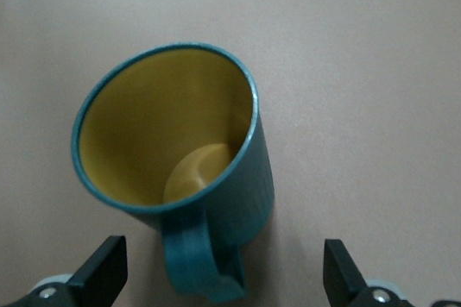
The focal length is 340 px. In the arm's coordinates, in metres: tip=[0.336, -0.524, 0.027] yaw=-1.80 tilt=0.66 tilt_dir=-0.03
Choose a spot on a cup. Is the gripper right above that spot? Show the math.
Cup: pixel (170, 150)
Spot straight below the gripper: (226, 256)
Error right in the image ≈ -0.038 m
Error up in the image ≈ 0.067 m
Image right, in the arm's axes = (cos(yaw), sin(yaw)) = (cos(-1.80), sin(-1.80)) = (-0.227, -0.974)
Image up, in the arm's axes = (-sin(yaw), cos(yaw)) = (0.974, -0.227)
Move = error right × image right + error up × image up = -0.038 × (-0.227, -0.974) + 0.067 × (0.974, -0.227) = (0.074, 0.022) m
Target = tip + move = (0.336, -0.524) + (0.074, 0.022) = (0.410, -0.502) m
Length of the move = √(0.074² + 0.022²) = 0.077 m
Lined up (within 0.02 m)? 0.077 ≥ 0.02, so no
